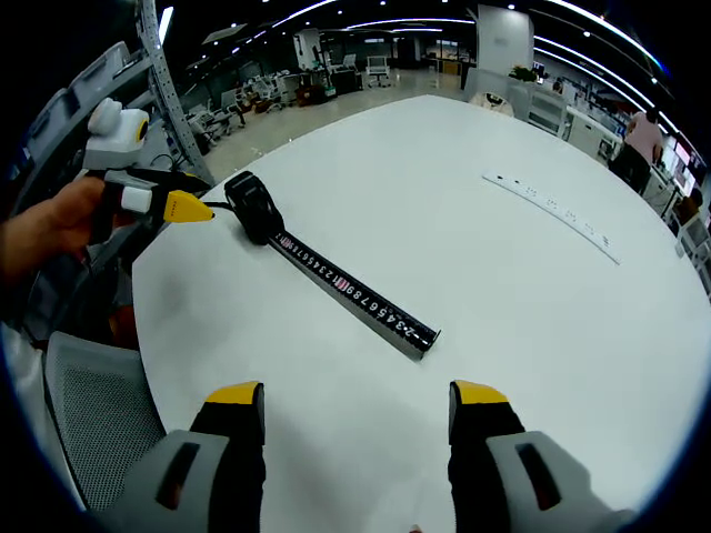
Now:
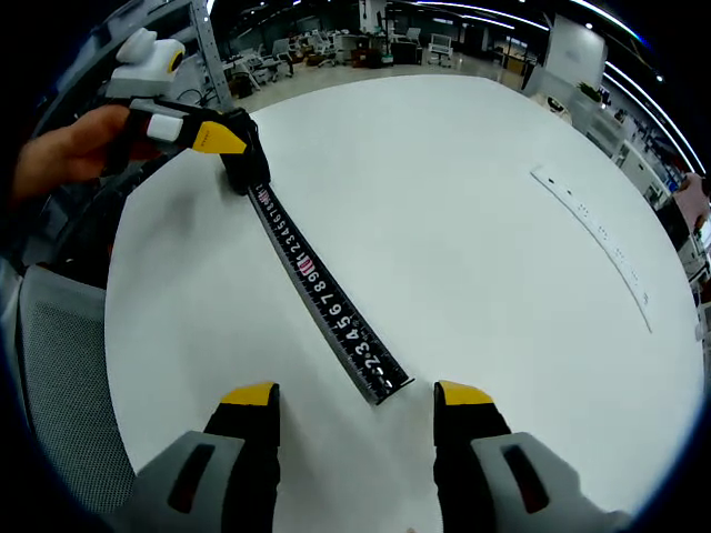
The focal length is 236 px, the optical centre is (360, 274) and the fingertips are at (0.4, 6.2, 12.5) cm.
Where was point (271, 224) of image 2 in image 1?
[302, 262]
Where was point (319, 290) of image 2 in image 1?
[357, 297]
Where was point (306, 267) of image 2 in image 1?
[342, 285]
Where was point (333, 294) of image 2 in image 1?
[370, 297]
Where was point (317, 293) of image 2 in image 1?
[358, 300]
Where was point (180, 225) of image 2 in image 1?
[202, 278]
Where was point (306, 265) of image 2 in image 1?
[342, 284]
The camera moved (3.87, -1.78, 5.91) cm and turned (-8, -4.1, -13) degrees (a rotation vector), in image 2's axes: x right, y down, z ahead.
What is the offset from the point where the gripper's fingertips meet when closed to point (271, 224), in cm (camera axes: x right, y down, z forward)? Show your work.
Same point in image 1: (302, 262)
Lens distortion: small
Corrected for the turn = (302, 262) rotated by (8, 4.1, 13) degrees = (326, 218)
Parallax in x = 326 − 271 = 55 px
Pixels from centre = 326 − 360 = -34 px
Depth = (focal length × move right − pixels from centre × move ahead) / parallax = (236 × 3.87 − (-34) × 5.91) / 55 = (913.32 − (-200.94)) / 55 = 1114.26 / 55 = 20.3 cm
Right of the camera ≈ -8.1 cm
Down from the camera ≈ -4.5 cm
Offset = (right, down, depth) − fingertips = (-8.1, -4.5, 20.3) − (0.4, 6.2, 12.5) = (-8.5, -10.7, 7.8) cm
Between the fingers? no
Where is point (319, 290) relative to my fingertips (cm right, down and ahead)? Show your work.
Same point in image 1: (357, 297)
Lens distortion: small
Corrected for the turn = (357, 297) rotated by (8, 4.1, 13) degrees = (372, 265)
Parallax in x = 372 − 319 = 53 px
Pixels from centre = 372 − 360 = 12 px
Depth = (focal length × move right − pixels from centre × move ahead) / parallax = (236 × 3.87 − 12 × 5.91) / 53 = (913.32 − 70.92) / 53 = 842.4 / 53 = 15.9 cm
Right of the camera = (x − centre x) × depth / focal length = (319 − 360) × 15.9 / 236 = -2.8 cm
Down from the camera = (y − centre y) × depth / focal length = (290 − 274) × 15.9 / 236 = 1.1 cm
Offset = (right, down, depth) − fingertips = (-2.8, 1.1, 15.9) − (0.4, 6.2, 12.5) = (-3.2, -5.1, 3.4) cm
Between the fingers? no
